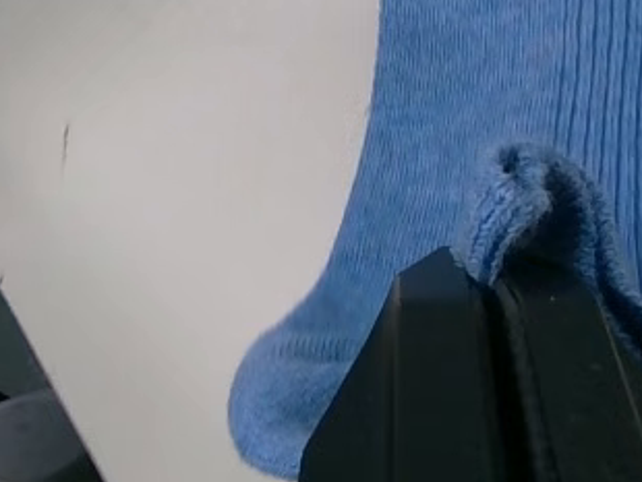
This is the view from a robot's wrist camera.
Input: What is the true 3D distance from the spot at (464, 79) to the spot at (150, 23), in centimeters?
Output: About 12.7 cm.
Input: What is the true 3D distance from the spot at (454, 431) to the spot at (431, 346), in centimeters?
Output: About 1.0 cm.
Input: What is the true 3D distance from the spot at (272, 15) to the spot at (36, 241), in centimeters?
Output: About 9.6 cm.
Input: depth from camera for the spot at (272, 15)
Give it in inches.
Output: Around 8.4 in.
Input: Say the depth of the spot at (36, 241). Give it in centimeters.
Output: 24.5 cm from the camera.
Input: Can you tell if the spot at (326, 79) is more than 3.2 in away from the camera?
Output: yes
